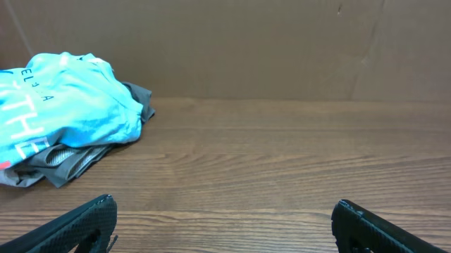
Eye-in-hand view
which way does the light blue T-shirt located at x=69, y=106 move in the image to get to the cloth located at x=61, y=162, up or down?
Down.

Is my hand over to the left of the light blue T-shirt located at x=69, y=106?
Nope.

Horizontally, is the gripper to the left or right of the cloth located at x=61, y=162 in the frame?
Right.

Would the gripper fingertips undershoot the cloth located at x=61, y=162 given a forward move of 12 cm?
Yep.

